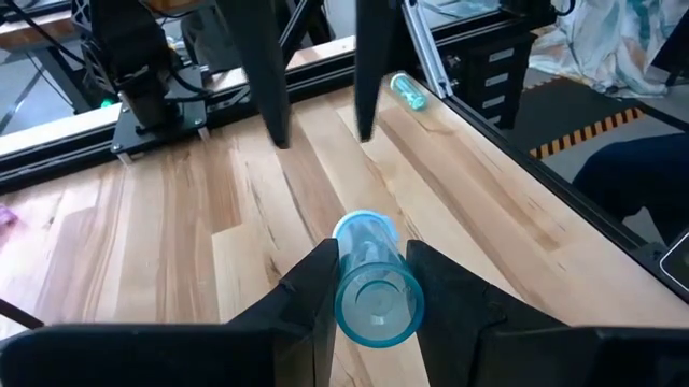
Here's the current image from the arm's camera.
<question>Estimate how far from the lens the surface at 162,85 is.
[A] 46.4 centimetres [B] 86.1 centimetres</question>
<answer>A</answer>
<question>For my depth test, please say which of the surface at 226,122 and the teal medicine bottle located at 376,290 is the farther object.
[A] the teal medicine bottle located at 376,290 [B] the surface at 226,122</question>
<answer>B</answer>
<question>How far back from the lens is the surface at 234,191?
[A] 18.1 centimetres [B] 39.5 centimetres [C] 8.3 centimetres</question>
<answer>B</answer>
<question>Find the distance between the surface at 392,51 and the camera.
[A] 17.6 centimetres [B] 51.6 centimetres [C] 30.2 centimetres</question>
<answer>B</answer>
<question>How far does the surface at 463,178 lie from the point of view of this shot?
[A] 35.4 centimetres [B] 16.9 centimetres [C] 73.9 centimetres</question>
<answer>A</answer>
<question>Depth of the surface at 254,283 from the viewer?
[A] 16.2 centimetres [B] 30.4 centimetres [C] 8.6 centimetres</question>
<answer>B</answer>
